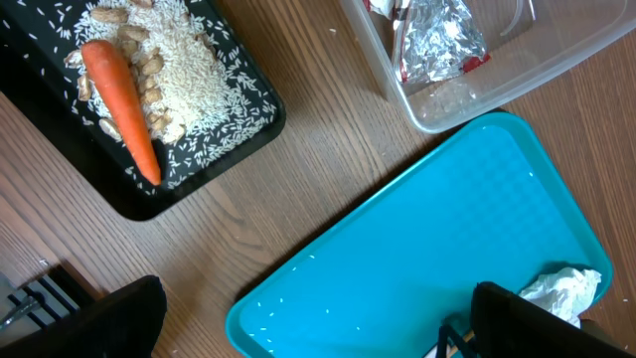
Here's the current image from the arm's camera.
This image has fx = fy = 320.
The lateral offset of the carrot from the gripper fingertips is 7 inches to the left.
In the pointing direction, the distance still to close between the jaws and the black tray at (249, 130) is 9 inches.
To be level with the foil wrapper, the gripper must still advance 9 inches.
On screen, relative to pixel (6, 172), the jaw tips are lower.
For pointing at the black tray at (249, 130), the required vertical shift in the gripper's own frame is down.
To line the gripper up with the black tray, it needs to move 3 inches to the left.
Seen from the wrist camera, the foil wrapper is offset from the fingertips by 4 inches to the right.
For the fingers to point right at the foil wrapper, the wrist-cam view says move up.
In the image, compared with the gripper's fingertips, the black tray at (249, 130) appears higher.
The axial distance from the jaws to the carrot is 8 inches.
